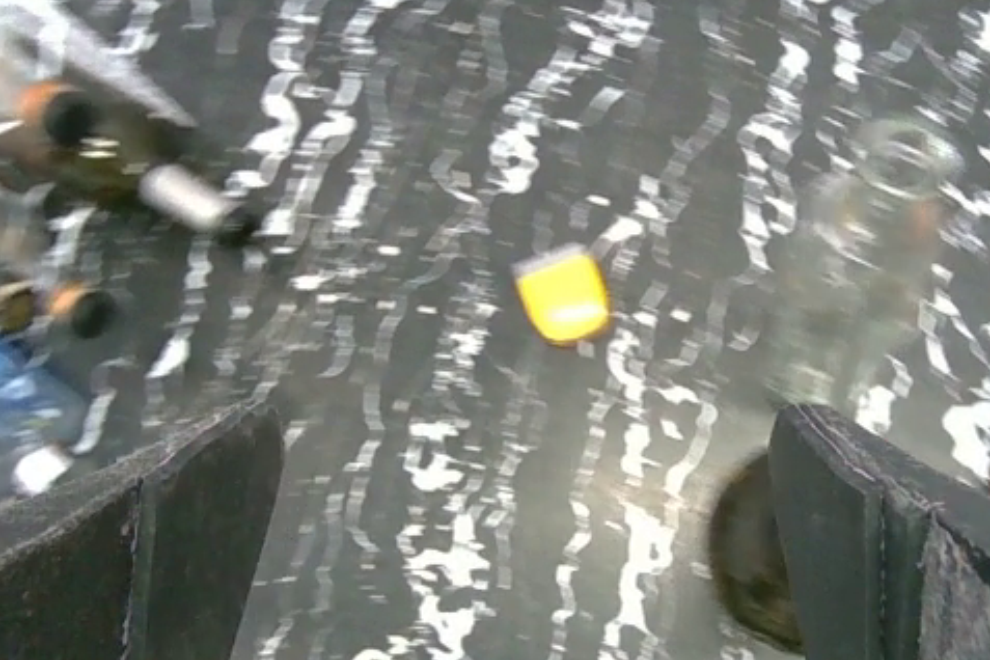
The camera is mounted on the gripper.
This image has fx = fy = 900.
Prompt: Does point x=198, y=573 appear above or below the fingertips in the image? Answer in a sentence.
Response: In the image, point x=198, y=573 is below the fingertips.

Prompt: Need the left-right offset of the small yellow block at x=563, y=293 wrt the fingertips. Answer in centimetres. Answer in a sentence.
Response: The sideways correction needed to align the end effector with the small yellow block at x=563, y=293 is 0.5 cm right.

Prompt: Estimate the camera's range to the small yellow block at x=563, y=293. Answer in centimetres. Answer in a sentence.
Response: The small yellow block at x=563, y=293 sits 52.7 cm from the camera.

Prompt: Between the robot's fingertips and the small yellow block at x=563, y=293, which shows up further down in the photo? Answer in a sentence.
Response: The robot's fingertips are further down in the photo.

